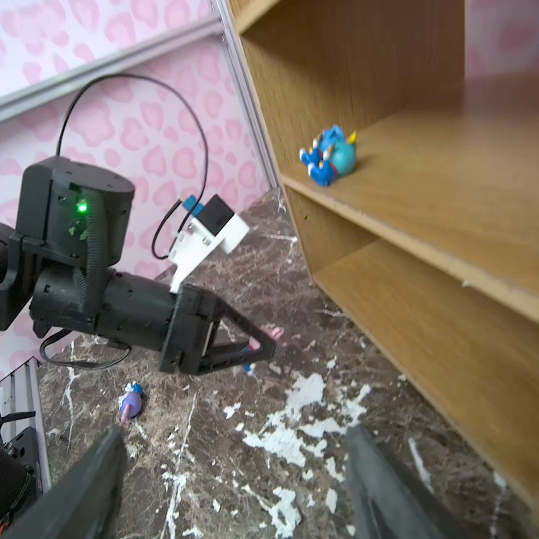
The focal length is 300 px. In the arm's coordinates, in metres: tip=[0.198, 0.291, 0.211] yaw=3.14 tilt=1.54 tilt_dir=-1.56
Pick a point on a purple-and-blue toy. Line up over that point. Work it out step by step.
Purple-and-blue toy: pixel (332, 158)
Where the gripper would land: below the image
Gap right in the image ~ 0.098 m
Gap up in the image ~ 0.233 m
Image right, in the arm's axes = (cos(yaw), sin(yaw)) = (cos(3.14), sin(3.14)) = (-1.000, 0.002)
Image up, in the arm's axes = (-sin(yaw), cos(yaw)) = (-0.002, -1.000)
Move = gap right * image right + gap up * image up = 0.098 * (-1.000, 0.002) + 0.233 * (-0.002, -1.000) = (-0.098, -0.233) m
Target = tip + move = (0.198, 0.291) + (-0.098, -0.233) = (0.100, 0.058) m
Distance to move = sqrt((-0.098)**2 + (-0.233)**2) = 0.253 m
Lined up to begin with (within 0.02 m)? 0.253 >= 0.02, so no
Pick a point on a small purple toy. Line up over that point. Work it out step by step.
Small purple toy: pixel (131, 403)
Where the gripper would land: below the image
Gap right in the image ~ -0.212 m
Gap up in the image ~ 0.205 m
Image right, in the arm's axes = (cos(yaw), sin(yaw)) = (cos(3.14), sin(3.14)) = (-1.000, 0.002)
Image up, in the arm's axes = (-sin(yaw), cos(yaw)) = (-0.002, -1.000)
Move = gap right * image right + gap up * image up = -0.212 * (-1.000, 0.002) + 0.205 * (-0.002, -1.000) = (0.212, -0.205) m
Target = tip + move = (0.198, 0.291) + (0.212, -0.205) = (0.410, 0.086) m
Distance to move = sqrt(0.212**2 + (-0.205)**2) = 0.295 m
Lined up to begin with (within 0.02 m)? 0.295 >= 0.02, so no
